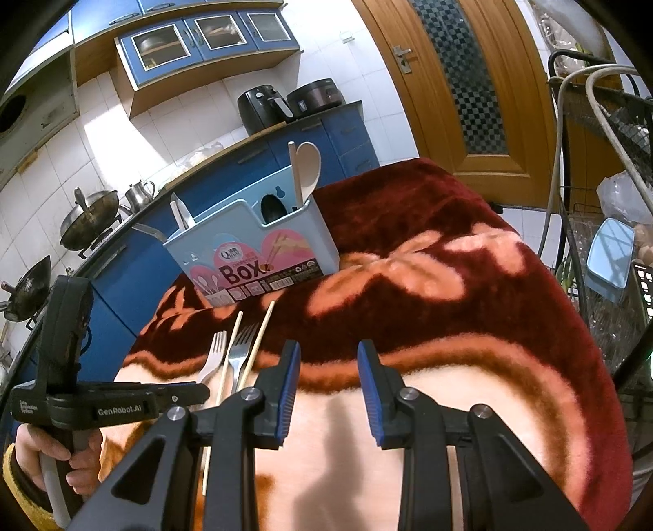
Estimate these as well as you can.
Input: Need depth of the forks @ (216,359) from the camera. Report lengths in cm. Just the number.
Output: 22.3
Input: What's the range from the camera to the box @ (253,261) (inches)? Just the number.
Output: 10.1
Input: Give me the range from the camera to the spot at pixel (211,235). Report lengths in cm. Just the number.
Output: 24.0
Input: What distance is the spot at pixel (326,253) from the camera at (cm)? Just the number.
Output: 26.2
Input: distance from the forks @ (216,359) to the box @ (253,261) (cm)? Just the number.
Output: 10.8
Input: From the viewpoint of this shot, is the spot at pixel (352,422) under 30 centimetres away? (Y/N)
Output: Y
